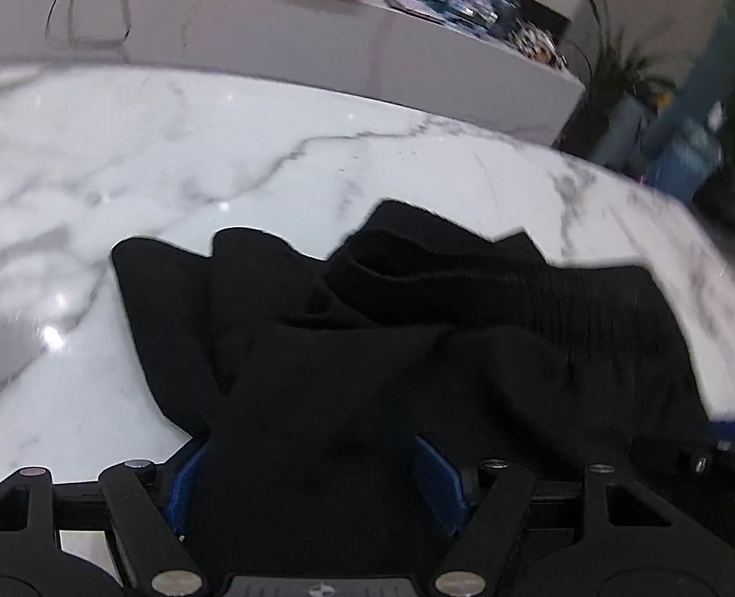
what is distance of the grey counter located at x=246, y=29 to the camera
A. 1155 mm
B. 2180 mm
A
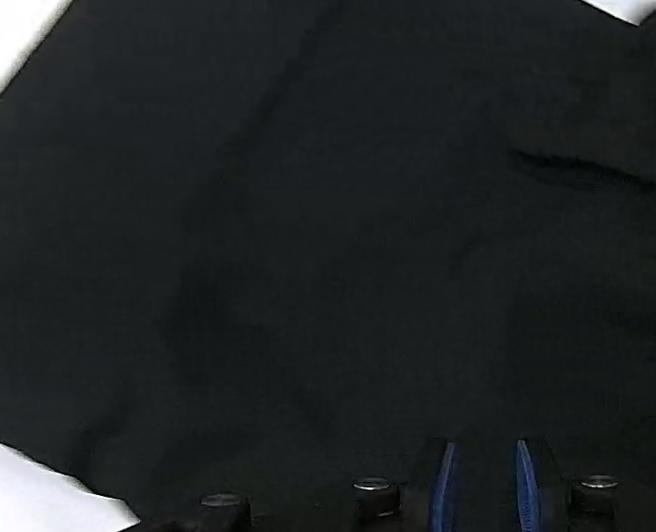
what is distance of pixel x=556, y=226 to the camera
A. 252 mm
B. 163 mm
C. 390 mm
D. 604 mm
A
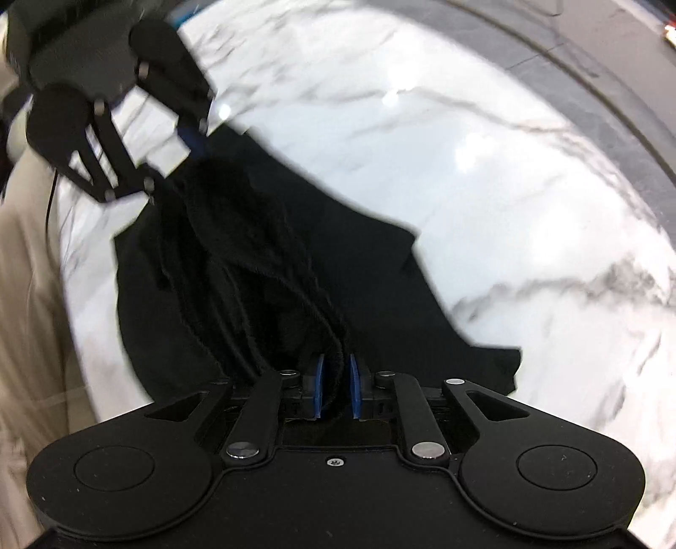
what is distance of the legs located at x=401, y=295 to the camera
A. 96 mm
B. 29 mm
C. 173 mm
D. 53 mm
C
